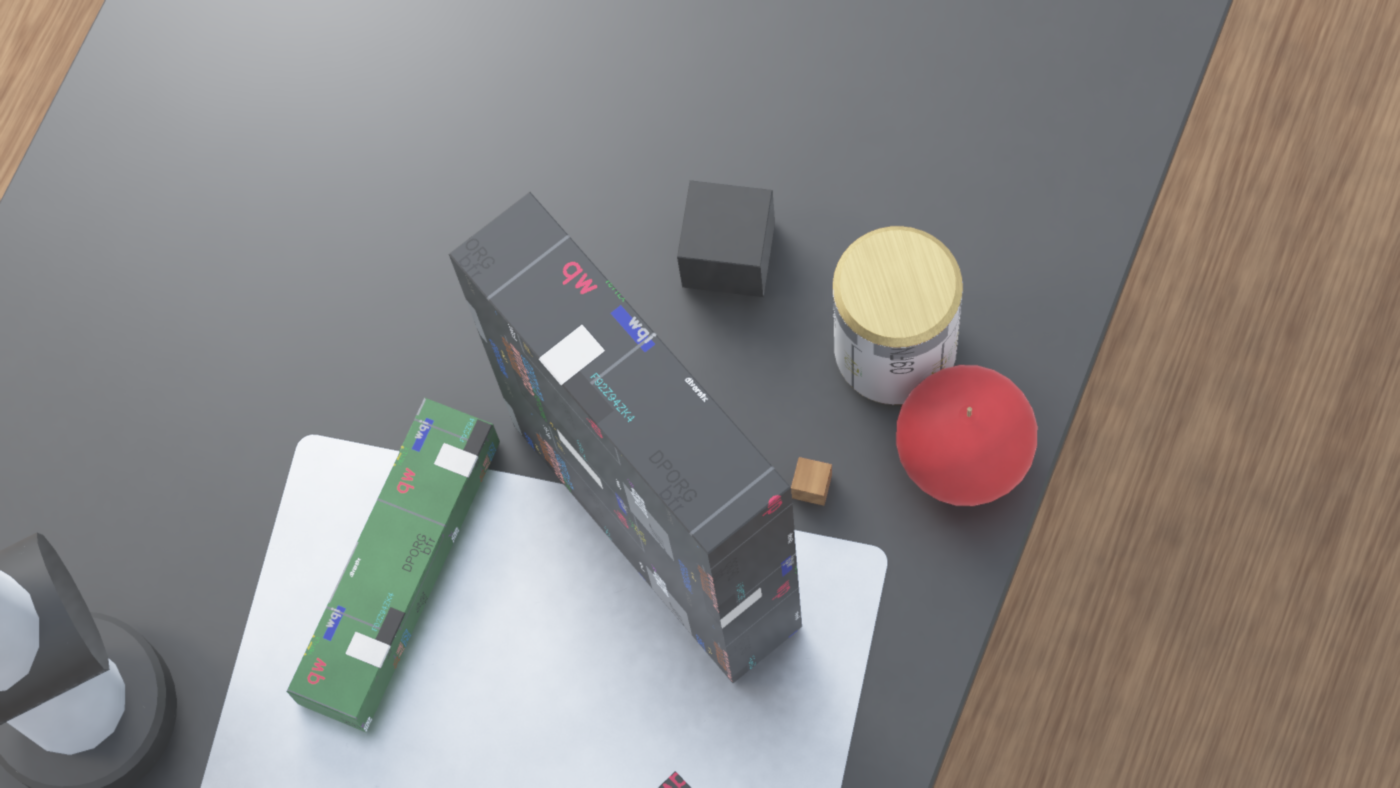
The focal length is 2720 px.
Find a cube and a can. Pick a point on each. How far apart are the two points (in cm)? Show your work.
Cube: at (726, 238), depth: about 163.4 cm
Can: at (895, 312), depth: about 154.9 cm
Offset in the image plane: about 10.6 cm
Depth offset = 163.4 - 154.9 = 8.5 cm
Distance = sqrt(offset in the image plane^2 + depth offset^2) = sqrt(10.6^2 + 8.5^2) = 13.6 cm
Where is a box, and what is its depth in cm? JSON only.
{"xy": [634, 437], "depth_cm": 135.2}
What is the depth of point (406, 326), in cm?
168.1
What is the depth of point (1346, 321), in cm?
246.0
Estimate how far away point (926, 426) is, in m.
1.568
